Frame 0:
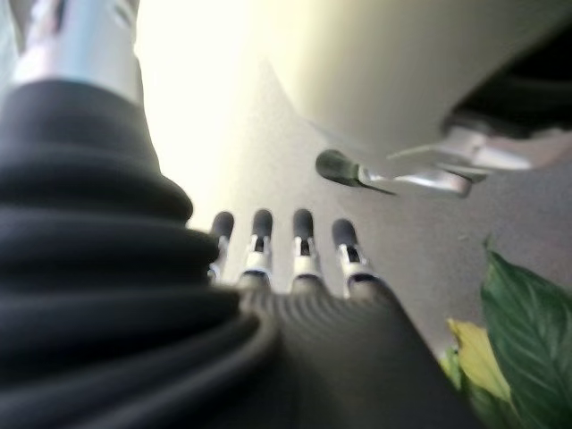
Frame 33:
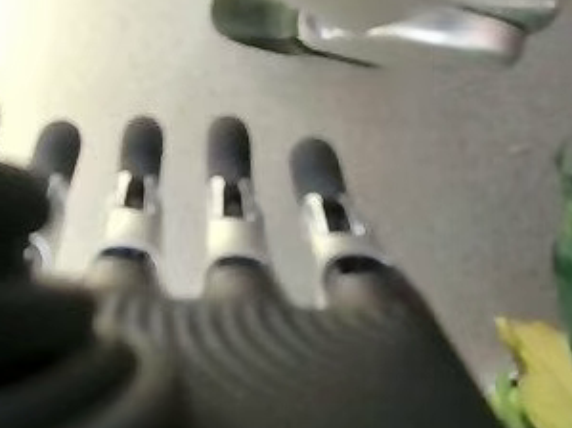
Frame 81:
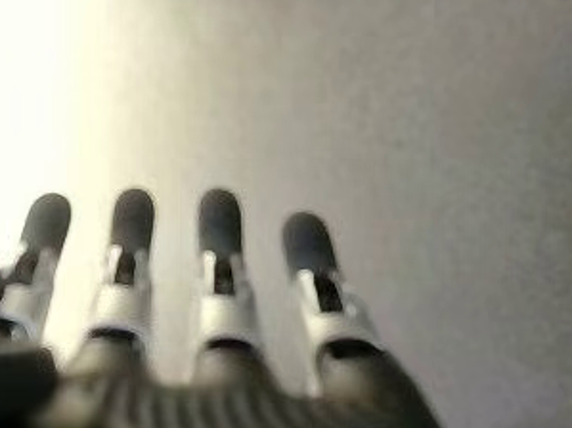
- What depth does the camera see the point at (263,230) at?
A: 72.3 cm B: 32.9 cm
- A
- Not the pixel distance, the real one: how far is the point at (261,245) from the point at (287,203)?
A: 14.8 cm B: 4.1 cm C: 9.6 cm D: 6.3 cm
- D
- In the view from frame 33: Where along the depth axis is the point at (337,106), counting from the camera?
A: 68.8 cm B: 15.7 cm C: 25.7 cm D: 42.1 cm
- A
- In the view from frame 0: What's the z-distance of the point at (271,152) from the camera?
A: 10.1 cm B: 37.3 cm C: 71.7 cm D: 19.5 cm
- C
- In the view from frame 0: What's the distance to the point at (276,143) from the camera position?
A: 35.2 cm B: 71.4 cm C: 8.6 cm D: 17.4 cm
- B
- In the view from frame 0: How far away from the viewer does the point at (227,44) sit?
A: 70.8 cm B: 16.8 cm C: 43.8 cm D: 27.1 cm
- A
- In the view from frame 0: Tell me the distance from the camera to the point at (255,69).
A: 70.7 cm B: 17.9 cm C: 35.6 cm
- A
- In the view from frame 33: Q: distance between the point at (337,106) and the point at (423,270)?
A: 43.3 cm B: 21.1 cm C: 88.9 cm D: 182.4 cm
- B
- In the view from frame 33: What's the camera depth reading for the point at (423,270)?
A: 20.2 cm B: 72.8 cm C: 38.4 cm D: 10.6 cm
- B
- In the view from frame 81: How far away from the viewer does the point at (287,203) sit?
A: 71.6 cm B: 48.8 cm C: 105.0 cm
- A
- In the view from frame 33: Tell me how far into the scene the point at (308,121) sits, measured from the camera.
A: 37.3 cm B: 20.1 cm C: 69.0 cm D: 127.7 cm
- C
